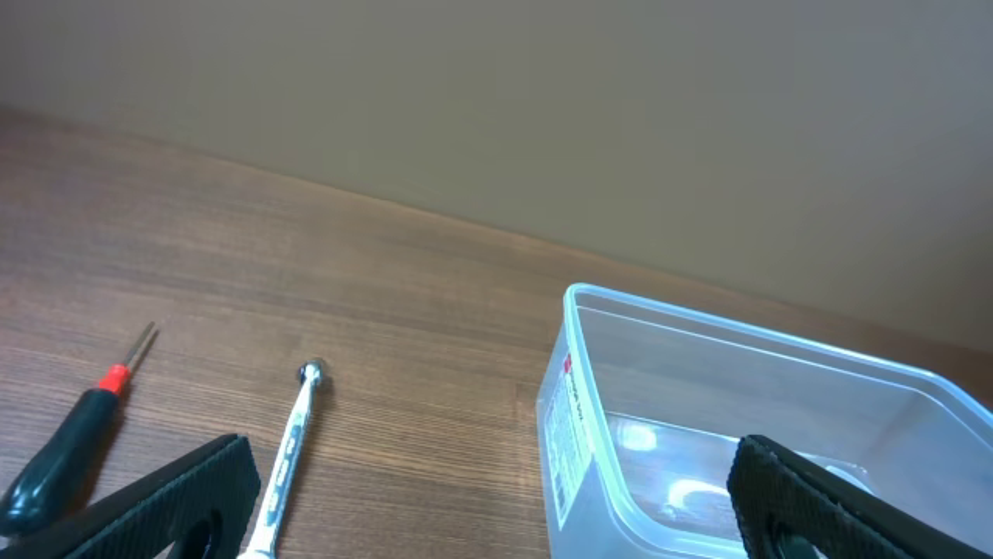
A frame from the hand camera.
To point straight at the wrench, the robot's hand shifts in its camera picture down.
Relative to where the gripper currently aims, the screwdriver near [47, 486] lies 19.4 centimetres left and 10.2 centimetres down.
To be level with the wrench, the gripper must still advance 11.3 centimetres.
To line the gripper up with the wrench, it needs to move 10.8 centimetres left.
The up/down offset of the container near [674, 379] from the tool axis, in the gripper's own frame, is 15.8 centimetres down.
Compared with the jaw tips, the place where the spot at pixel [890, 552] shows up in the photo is lower.
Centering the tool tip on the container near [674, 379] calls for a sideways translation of 13.0 centimetres right.
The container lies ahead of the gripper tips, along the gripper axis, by 23.3 centimetres.
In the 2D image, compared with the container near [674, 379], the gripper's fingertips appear lower.
